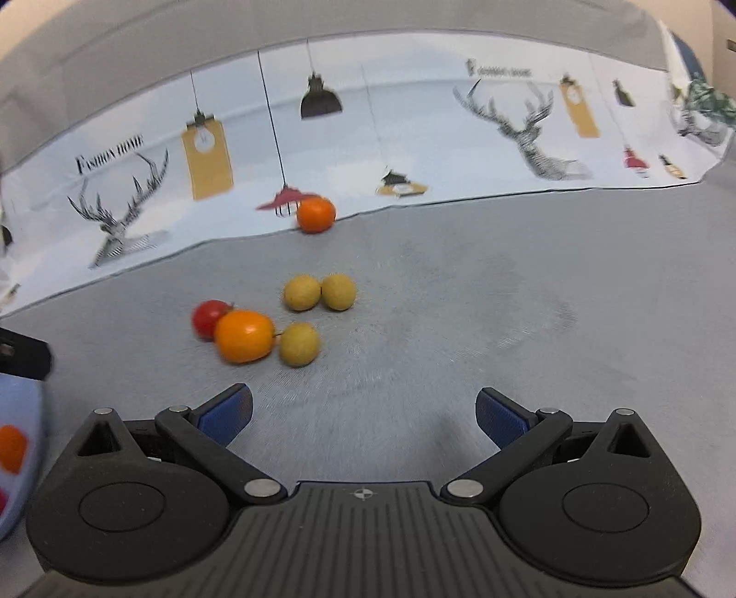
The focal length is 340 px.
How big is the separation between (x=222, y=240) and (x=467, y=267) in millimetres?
246

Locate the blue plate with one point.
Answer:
(20, 405)

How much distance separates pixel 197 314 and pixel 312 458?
13.7 cm

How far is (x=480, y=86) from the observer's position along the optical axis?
0.422 meters

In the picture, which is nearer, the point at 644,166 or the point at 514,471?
the point at 514,471

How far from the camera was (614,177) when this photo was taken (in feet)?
1.387

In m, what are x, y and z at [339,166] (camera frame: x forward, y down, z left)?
(0.426, -0.185, 0.034)

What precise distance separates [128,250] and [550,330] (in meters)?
0.446

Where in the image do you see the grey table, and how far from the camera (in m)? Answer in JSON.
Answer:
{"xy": [460, 298], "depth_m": 0.246}

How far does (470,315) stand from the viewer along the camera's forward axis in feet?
0.762

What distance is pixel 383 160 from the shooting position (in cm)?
42.9

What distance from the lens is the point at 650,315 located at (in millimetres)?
212

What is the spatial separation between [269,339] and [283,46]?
0.405 meters

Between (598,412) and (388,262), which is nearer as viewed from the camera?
(598,412)

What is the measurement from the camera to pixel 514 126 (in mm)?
439

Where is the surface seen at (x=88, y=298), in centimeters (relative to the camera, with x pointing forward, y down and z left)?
(28.6, -1.0, 30.1)

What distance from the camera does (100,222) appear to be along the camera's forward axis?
0.391 meters

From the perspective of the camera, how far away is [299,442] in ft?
0.563

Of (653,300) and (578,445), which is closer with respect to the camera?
(578,445)
